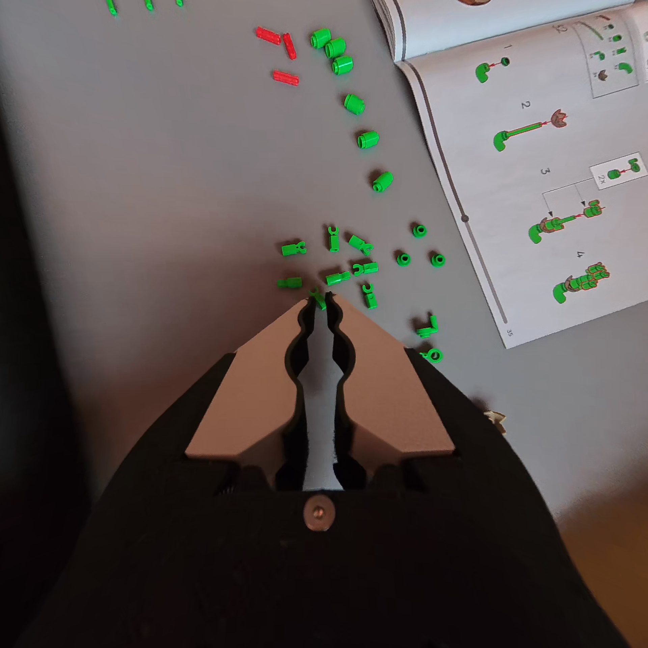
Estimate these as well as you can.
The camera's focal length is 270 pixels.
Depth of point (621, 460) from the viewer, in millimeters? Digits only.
156
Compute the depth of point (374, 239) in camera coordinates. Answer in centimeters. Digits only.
16
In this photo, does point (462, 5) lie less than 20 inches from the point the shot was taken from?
Yes
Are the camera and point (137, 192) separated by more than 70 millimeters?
Yes
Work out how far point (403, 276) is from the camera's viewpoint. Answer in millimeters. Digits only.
162
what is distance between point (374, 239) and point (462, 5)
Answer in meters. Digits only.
0.16
